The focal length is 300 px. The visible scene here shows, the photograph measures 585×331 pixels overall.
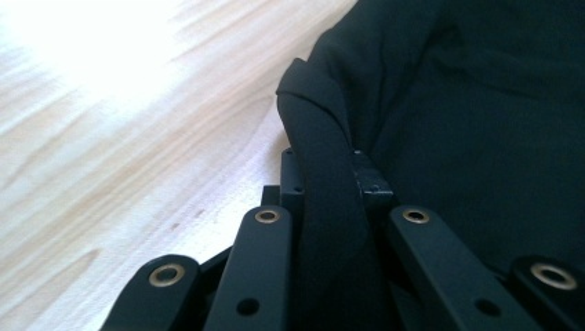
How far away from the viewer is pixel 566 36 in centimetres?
18.0

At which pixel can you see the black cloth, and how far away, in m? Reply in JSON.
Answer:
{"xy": [324, 159], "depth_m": 0.091}

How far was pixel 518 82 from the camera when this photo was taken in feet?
0.557

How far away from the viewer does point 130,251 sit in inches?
4.46

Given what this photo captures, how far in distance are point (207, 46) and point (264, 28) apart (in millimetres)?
34

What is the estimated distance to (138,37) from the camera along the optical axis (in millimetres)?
156

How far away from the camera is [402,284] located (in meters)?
0.067

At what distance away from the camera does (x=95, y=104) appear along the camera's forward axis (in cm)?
13.8

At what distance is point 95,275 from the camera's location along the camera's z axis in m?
0.109

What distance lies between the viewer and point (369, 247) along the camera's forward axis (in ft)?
0.242

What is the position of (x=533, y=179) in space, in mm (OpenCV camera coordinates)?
(109, 7, 133)

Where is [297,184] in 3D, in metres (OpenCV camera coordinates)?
(0.002, 0.006, 0.087)

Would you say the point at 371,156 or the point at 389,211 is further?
the point at 371,156

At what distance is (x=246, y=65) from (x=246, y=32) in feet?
0.078

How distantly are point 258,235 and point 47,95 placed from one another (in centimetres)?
13.4

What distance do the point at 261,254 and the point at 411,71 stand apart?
0.145 meters

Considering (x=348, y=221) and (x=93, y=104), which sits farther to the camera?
(x=93, y=104)

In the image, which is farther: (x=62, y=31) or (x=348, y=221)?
(x=62, y=31)
